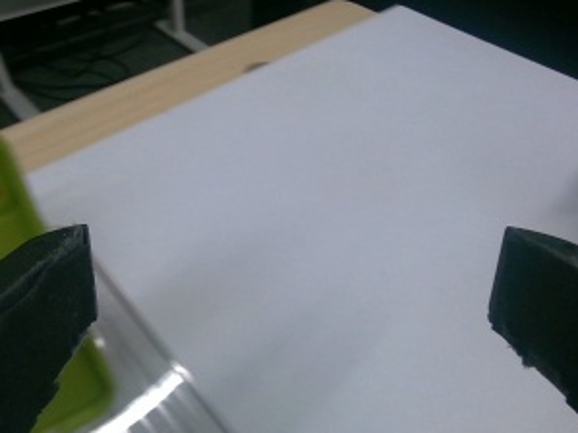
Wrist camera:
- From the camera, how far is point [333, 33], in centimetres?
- 57.1 cm
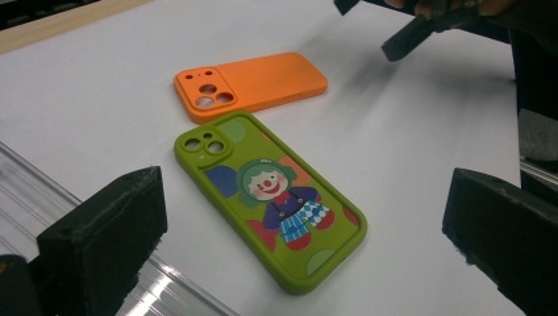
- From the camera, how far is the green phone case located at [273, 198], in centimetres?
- 20.3 cm
